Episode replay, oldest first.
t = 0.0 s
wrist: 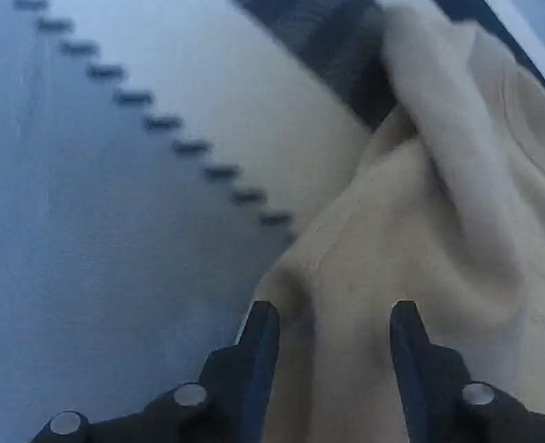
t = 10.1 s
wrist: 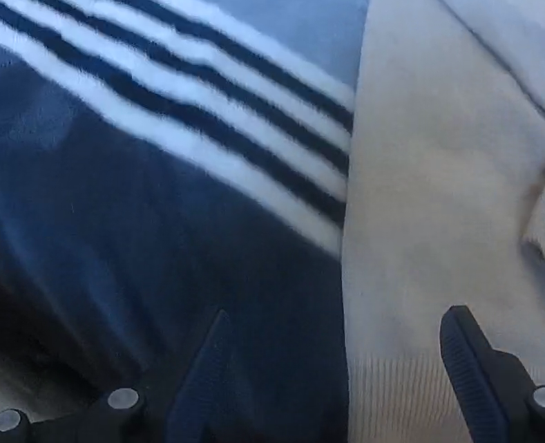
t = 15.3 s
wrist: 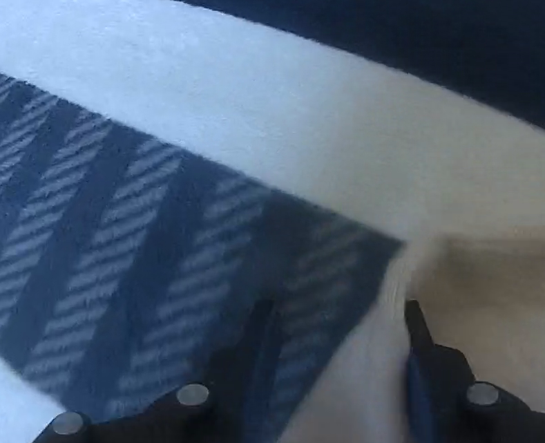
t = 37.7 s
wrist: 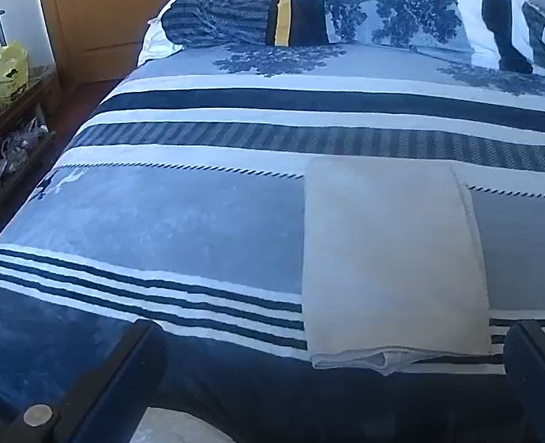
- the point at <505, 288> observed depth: 48 centimeters
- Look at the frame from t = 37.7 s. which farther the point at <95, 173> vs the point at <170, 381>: the point at <95, 173>
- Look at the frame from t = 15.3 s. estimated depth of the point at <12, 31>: 17 centimeters
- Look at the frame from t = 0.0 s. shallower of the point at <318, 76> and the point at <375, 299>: the point at <375, 299>
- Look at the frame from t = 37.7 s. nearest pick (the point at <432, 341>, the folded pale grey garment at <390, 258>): the point at <432, 341>
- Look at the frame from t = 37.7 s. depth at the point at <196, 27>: 117 centimeters
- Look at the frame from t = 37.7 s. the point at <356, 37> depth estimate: 112 centimeters
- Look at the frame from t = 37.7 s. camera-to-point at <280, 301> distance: 51 centimeters
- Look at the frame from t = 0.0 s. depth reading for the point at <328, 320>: 13 centimeters
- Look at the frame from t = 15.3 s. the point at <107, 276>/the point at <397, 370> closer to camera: the point at <397, 370>
